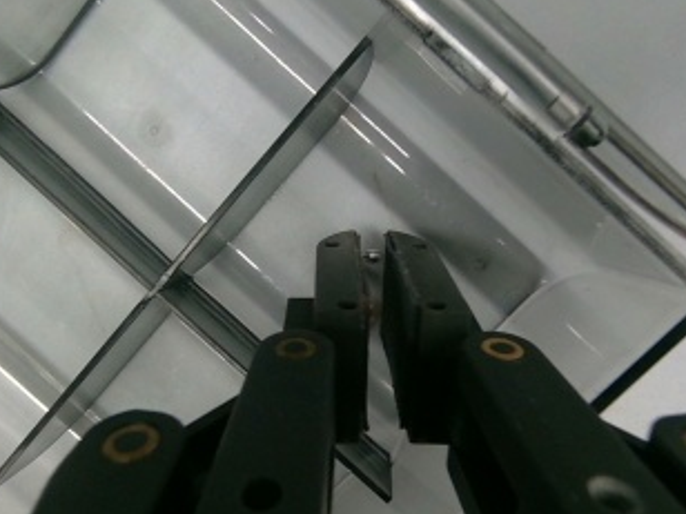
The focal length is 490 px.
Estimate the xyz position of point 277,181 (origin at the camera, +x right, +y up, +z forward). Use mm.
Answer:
(-14, 16, 103)

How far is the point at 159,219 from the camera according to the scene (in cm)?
11.1

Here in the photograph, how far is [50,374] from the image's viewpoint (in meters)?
0.118

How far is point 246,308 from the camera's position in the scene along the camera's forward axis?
0.113 meters

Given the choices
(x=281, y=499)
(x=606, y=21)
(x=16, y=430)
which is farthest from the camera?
(x=16, y=430)

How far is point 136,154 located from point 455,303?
0.079 m

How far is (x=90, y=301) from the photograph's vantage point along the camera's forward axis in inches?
4.53

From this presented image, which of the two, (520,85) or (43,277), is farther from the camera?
(43,277)

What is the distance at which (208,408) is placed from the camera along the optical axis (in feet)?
0.383

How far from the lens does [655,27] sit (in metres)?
0.100

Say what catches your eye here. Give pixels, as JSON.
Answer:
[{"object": "divider", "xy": [228, 241]}]

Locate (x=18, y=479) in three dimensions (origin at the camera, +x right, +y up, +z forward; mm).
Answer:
(-84, -58, 123)

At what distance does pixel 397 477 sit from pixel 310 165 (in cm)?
7.7

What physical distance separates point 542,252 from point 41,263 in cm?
11.7

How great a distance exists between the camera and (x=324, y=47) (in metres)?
0.104

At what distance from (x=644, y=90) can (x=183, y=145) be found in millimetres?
100

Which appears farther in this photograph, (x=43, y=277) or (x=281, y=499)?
(x=43, y=277)

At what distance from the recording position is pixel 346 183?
0.108 m
